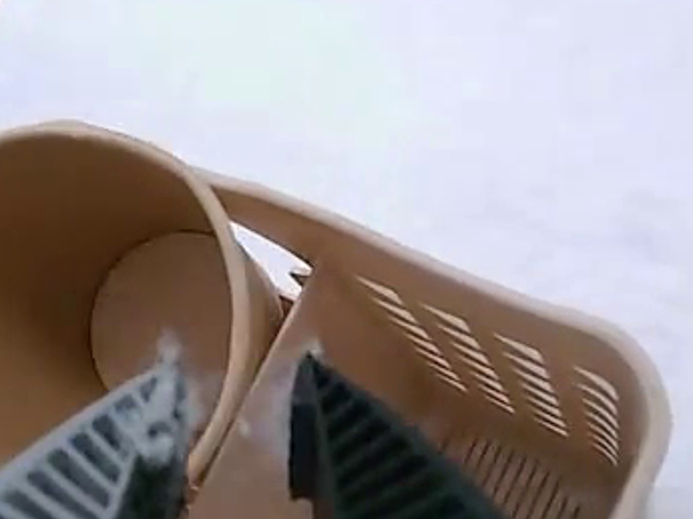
Where along the depth axis is the spot at pixel [563, 286], counting from the camera? Answer in mm. Just the number.
Answer:
310
Looking at this photo, what's the depth of the spot at pixel [15, 489]? Answer in mm. Just the number.
Answer:
97
Tell me the distance from the viewpoint to the spot at pixel [671, 222]. Answer in mm. Just the number.
Answer:
311
Depth estimate for the spot at pixel [547, 71], please. Answer in mm. Just the number.
Answer:
329
Give the depth of the spot at pixel [477, 143] relative to the camera. Answer in mm. Just the number.
Answer:
326
What's the distance from my viewpoint to the spot at pixel [394, 139]? Answer in mm. Just the number.
Answer:
328
Say the depth of the spot at pixel [338, 151]. Answer in mm. Just the number.
Answer:
329
distance the spot at pixel [15, 489] and the spot at pixel [547, 71]
Answer in mm. Just the number.
Answer:
271
